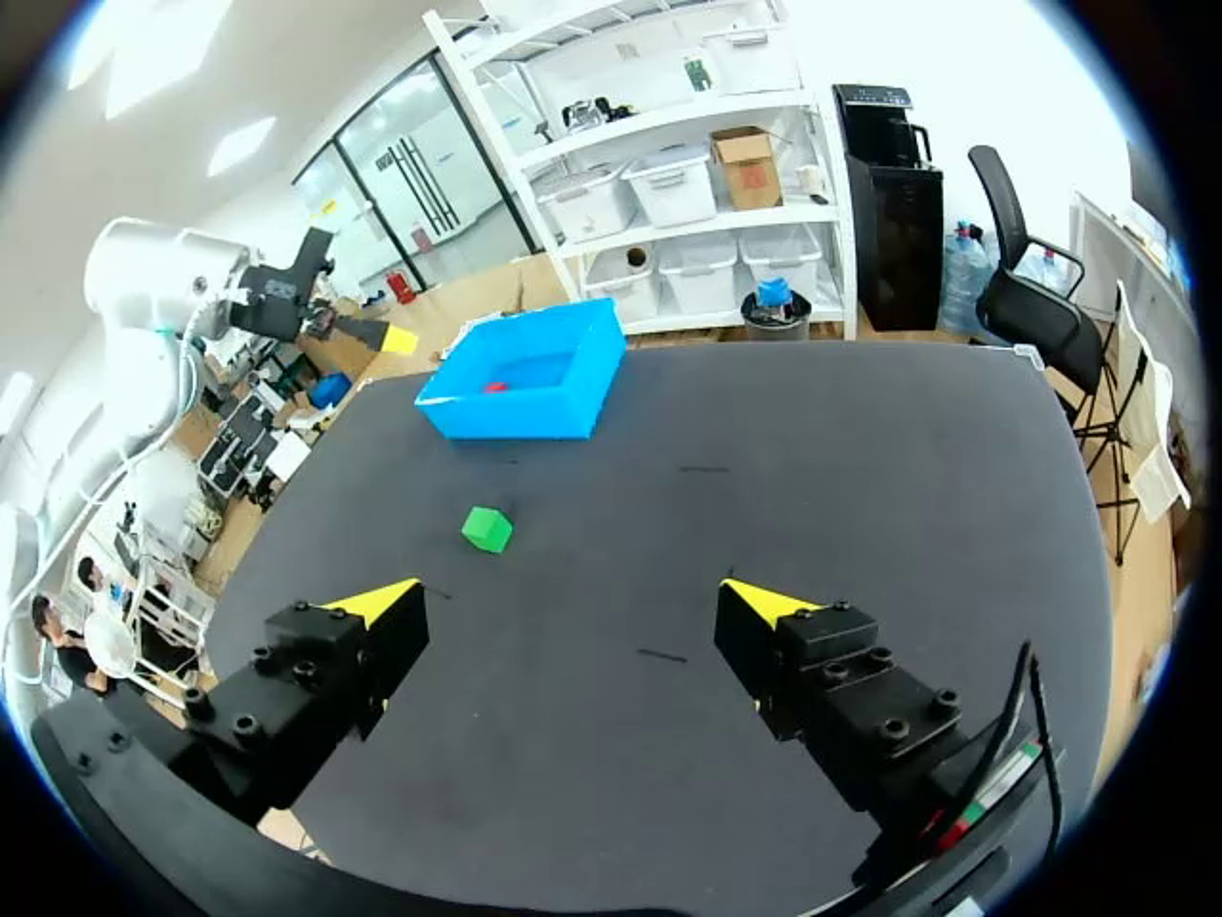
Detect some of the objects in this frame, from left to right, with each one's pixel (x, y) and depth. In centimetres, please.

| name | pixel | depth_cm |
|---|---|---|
| green cube | [489, 530] | 34.6 |
| blue plastic box | [548, 373] | 52.6 |
| white storage bin | [594, 203] | 125.3 |
| white storage bin | [634, 293] | 154.9 |
| white metal shelf | [642, 232] | 128.1 |
| white storage bin | [673, 186] | 109.1 |
| white storage bin | [697, 270] | 137.1 |
| brown cardboard box | [745, 155] | 94.5 |
| white storage bin | [791, 253] | 127.7 |
| black trash can | [799, 314] | 121.2 |

